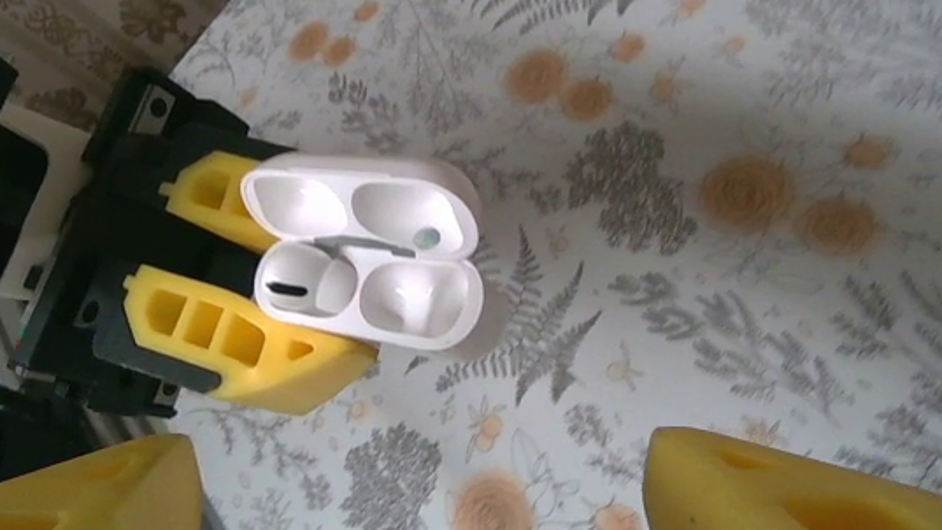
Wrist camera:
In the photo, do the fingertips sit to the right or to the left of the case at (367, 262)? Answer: right
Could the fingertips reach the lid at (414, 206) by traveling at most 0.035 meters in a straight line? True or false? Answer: False
